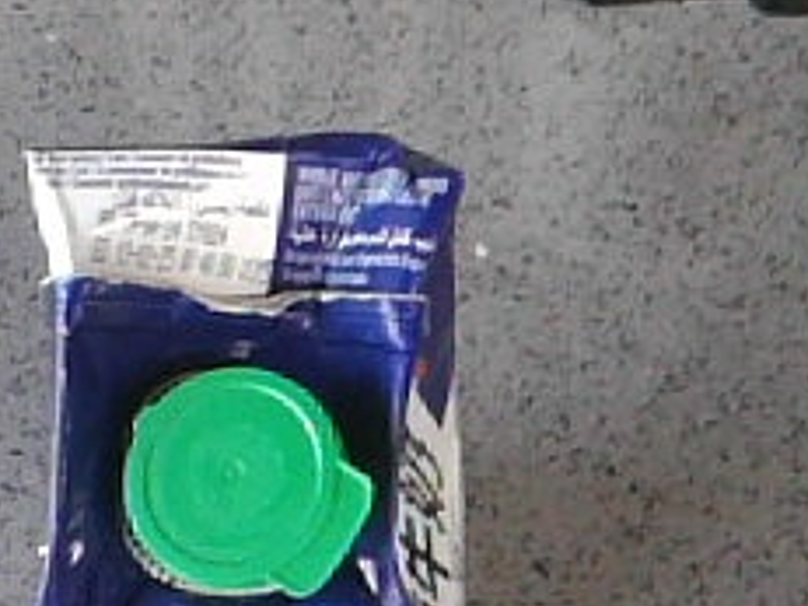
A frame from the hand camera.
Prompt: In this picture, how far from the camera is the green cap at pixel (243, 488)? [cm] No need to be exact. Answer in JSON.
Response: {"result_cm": 24}

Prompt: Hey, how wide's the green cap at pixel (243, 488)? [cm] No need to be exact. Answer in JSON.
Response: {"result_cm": 4}

